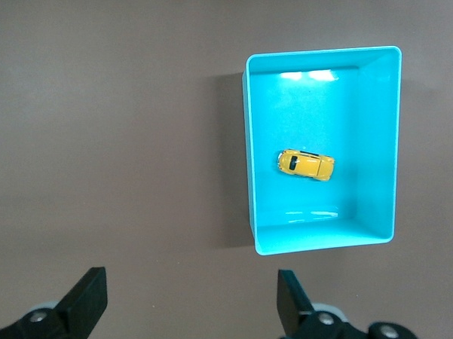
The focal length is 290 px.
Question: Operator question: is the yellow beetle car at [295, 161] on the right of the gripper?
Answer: yes

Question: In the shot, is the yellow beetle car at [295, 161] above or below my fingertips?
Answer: The yellow beetle car at [295, 161] appears above the fingertips in the shot.

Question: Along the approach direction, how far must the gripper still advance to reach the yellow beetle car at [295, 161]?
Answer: Roughly 36.9cm ahead of the tips.

